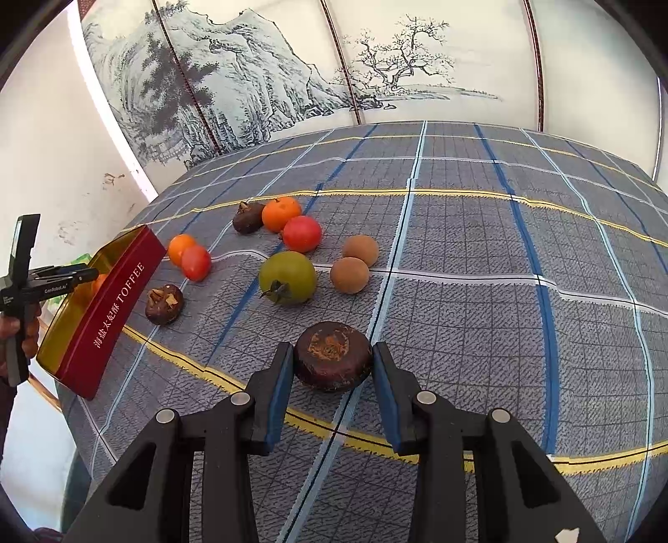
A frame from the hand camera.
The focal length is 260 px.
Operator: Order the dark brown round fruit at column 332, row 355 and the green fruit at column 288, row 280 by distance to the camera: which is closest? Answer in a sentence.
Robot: Between the green fruit at column 288, row 280 and the dark brown round fruit at column 332, row 355, the nearer to the camera turns out to be the dark brown round fruit.
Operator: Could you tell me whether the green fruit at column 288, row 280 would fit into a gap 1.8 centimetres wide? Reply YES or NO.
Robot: NO.
